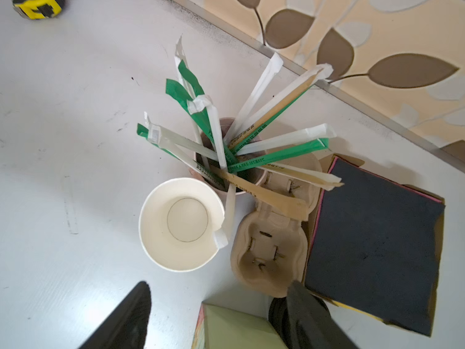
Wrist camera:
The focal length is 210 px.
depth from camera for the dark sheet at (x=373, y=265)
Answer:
about 32.2 centimeters
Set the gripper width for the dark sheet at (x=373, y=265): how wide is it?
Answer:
about 20.3 centimeters
